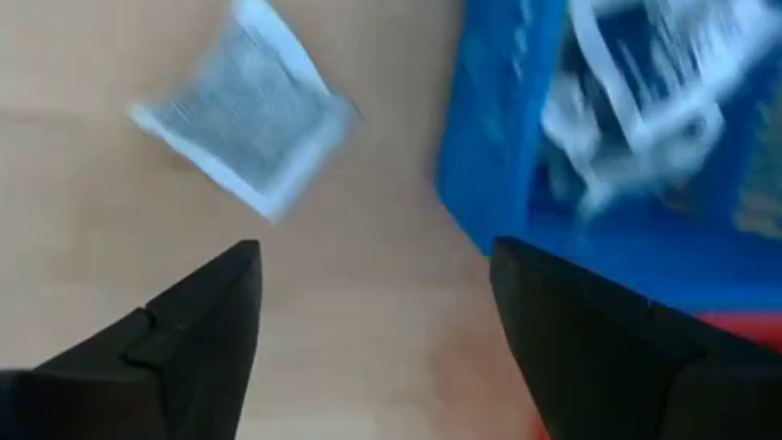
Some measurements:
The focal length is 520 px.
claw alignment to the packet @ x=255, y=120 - Left by 3.0 cm, up by 1.8 cm.
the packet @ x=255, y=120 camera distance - 14.2 cm.
